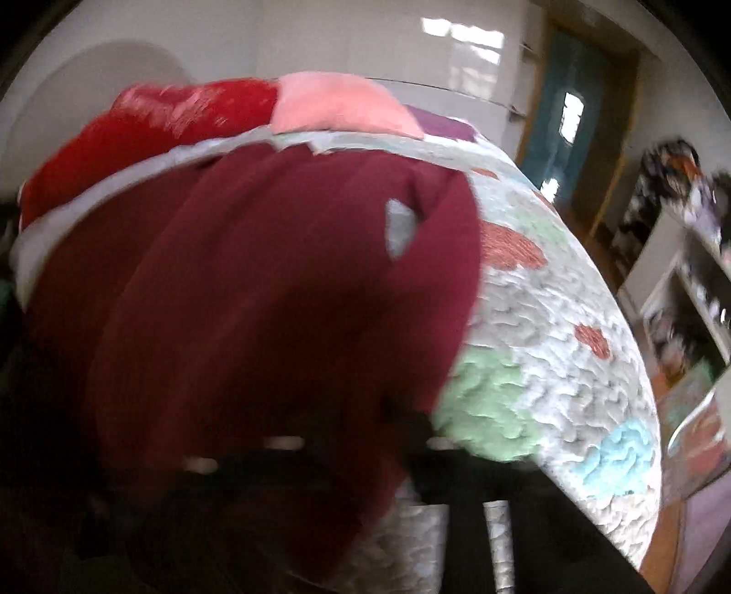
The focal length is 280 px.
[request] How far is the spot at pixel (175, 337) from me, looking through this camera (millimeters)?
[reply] 133 mm
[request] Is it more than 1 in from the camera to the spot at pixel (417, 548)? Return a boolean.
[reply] True
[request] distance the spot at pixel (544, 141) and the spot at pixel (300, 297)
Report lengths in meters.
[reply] 3.276 m
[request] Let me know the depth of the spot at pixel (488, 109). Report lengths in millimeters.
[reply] 1496 mm
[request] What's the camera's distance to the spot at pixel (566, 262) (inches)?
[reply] 9.2 in
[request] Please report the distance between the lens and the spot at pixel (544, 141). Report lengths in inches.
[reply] 80.2 in
